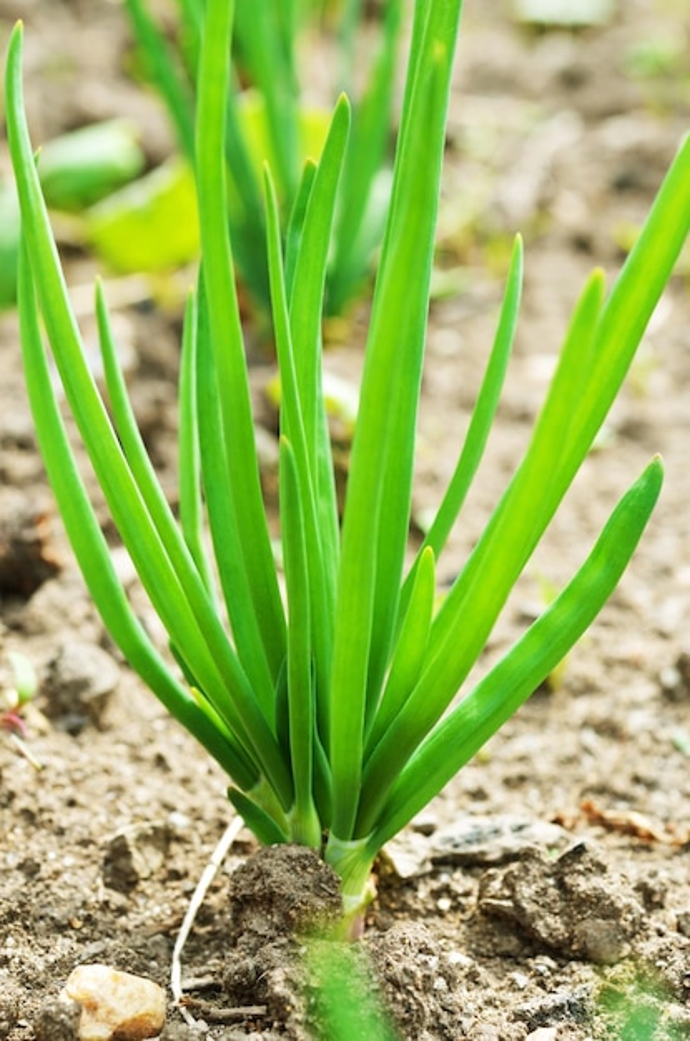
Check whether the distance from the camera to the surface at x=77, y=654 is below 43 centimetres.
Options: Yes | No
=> No
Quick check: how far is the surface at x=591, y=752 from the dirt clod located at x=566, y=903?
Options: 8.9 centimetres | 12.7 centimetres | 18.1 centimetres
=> 12.7 centimetres
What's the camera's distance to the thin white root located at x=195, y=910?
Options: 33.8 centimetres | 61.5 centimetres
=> 61.5 centimetres
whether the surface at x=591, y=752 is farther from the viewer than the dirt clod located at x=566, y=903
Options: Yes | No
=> Yes
